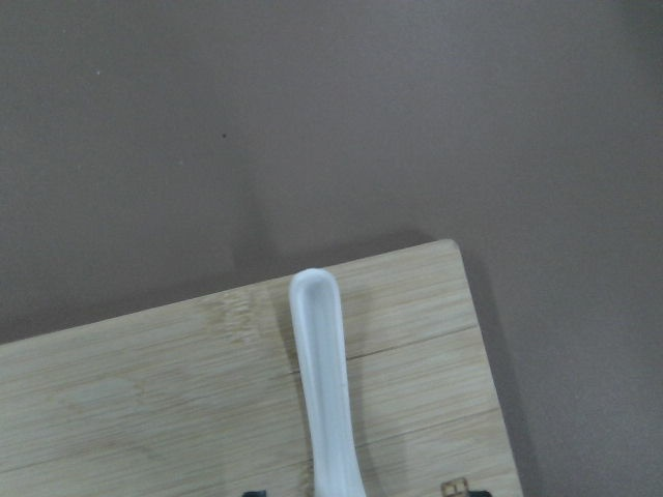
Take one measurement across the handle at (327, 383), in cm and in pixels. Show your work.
True size ≈ 1.5 cm
Edge pixels: (303, 387), (347, 381)
Size in the image = √((347 − 303)² + (387 − 381)²) = 44 px
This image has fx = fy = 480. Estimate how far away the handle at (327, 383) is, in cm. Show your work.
Depth = focal length × true size / size in the image = 480 × 1.5 / 44 = 16.4 cm
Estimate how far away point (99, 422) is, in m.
0.164
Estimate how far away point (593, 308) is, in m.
0.198
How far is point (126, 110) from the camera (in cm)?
18.7
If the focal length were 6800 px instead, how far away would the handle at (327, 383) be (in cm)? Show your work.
Depth = focal length × true size / size in the image = 6800 × 1.5 / 44 = 231.8 cm
